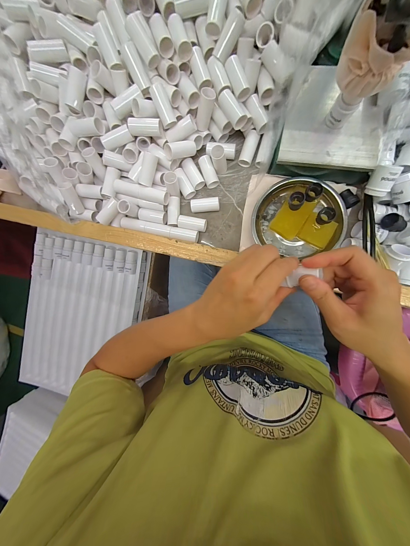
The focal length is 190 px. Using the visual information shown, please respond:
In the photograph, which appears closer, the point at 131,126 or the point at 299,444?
the point at 299,444

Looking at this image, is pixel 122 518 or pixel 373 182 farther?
pixel 373 182

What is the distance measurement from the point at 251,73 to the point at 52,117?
29.7 cm

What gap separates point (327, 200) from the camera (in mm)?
281

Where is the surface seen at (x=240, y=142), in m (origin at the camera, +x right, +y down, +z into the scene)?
(0.057, -0.213, 0.304)

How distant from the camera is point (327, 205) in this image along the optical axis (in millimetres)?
283

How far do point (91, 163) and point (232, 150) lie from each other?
0.220 metres

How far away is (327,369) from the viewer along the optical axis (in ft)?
1.306

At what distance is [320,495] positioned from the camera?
16.0 centimetres

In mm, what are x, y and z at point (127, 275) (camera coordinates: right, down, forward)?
(-200, 6, 481)

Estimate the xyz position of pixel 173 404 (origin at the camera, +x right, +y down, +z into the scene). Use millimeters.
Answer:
(-38, 160, 226)

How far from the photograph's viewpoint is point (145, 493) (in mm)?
154

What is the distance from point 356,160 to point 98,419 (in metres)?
0.442

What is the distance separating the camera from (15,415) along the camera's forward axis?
2.045 ft

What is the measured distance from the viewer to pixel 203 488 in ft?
0.514

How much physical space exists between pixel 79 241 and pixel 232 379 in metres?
0.482

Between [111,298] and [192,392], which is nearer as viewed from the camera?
[192,392]

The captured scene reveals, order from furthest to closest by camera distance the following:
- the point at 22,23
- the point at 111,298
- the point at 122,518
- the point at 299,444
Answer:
the point at 111,298 > the point at 22,23 > the point at 299,444 > the point at 122,518

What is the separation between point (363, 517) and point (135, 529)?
17.6cm

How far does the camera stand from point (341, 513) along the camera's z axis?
0.150 meters

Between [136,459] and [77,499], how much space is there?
0.151ft

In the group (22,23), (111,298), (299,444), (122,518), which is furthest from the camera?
(111,298)

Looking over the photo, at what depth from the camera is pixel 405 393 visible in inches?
8.22
